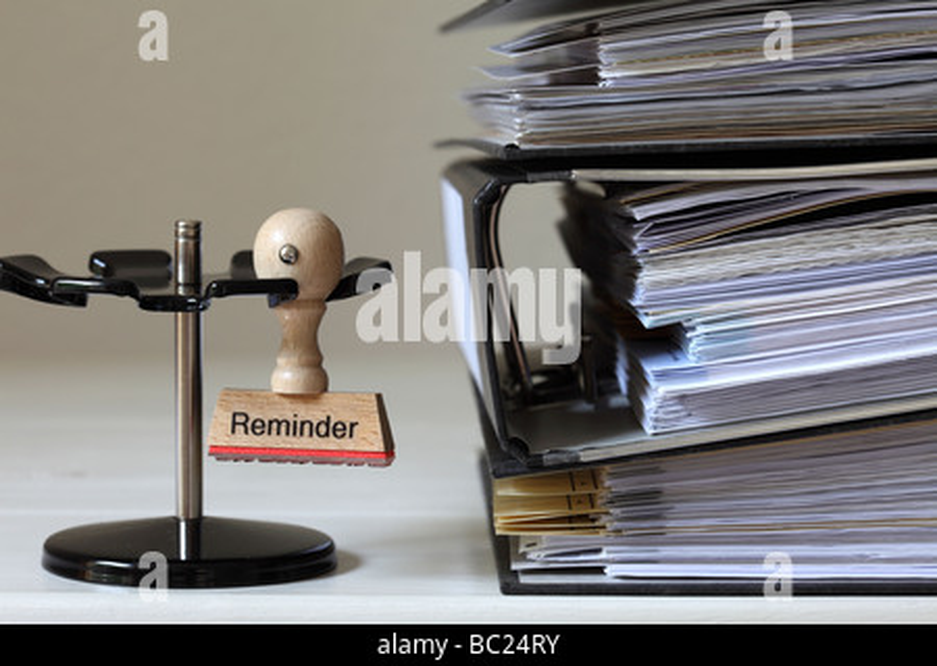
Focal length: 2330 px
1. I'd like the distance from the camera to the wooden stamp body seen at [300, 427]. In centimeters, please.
73.0
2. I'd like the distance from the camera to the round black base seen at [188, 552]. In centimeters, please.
74.1
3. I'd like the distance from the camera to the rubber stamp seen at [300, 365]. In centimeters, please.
73.8
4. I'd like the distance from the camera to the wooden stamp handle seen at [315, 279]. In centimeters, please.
74.1
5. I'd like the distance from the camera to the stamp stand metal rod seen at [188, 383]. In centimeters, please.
75.2
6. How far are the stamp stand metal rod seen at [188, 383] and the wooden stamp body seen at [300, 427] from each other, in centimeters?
4.6
